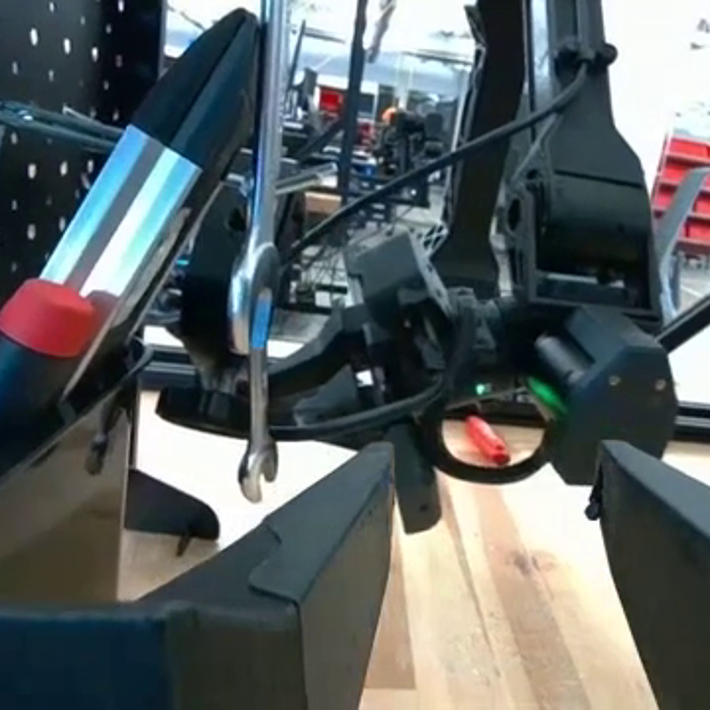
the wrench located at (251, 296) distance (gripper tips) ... 7.6cm.
